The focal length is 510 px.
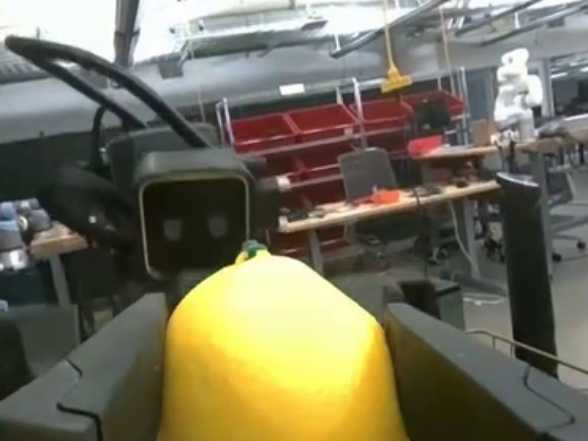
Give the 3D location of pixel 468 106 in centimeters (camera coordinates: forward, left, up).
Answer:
(522.4, -168.2, 111.1)

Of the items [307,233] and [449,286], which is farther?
[307,233]

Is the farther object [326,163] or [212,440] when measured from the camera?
[326,163]

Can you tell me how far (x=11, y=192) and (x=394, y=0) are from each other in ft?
12.82

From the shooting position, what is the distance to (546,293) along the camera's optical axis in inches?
75.56

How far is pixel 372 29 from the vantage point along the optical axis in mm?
5184

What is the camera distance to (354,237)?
390.2 centimetres

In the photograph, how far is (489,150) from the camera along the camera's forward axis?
3815mm

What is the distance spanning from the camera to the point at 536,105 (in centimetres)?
352.1

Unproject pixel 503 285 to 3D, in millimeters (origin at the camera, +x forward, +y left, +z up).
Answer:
(3602, -1394, -439)

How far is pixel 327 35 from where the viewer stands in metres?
5.16

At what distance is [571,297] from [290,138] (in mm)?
2388

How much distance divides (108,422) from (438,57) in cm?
569.4

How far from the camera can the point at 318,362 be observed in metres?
0.09

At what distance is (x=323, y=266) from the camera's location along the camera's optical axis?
3.75 meters

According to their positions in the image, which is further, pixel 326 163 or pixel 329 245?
pixel 326 163

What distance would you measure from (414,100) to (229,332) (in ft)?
16.52

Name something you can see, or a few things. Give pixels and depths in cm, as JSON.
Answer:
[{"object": "lemon", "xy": [280, 380], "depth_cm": 8.6}]
